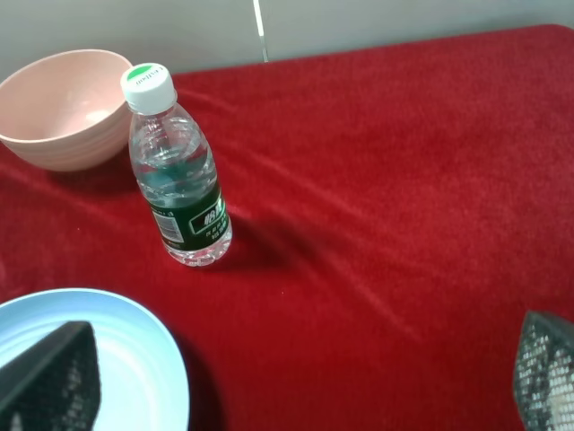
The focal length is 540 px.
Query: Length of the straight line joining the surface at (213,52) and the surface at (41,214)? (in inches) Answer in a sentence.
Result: A string stretched from the surface at (213,52) to the surface at (41,214) would measure 11.3 inches.
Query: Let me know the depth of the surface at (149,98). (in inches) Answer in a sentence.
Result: As far as I can tell, the surface at (149,98) is 13.5 inches from the camera.
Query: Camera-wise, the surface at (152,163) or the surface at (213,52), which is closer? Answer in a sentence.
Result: Measured from the camera, the closer of the surface at (152,163) and the surface at (213,52) is the surface at (152,163).
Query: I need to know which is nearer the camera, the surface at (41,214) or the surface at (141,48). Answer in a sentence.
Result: Between the surface at (41,214) and the surface at (141,48), the lens is nearest to the surface at (41,214).
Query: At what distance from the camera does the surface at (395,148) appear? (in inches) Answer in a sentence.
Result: The surface at (395,148) has a depth from the camera of 21.1 inches.
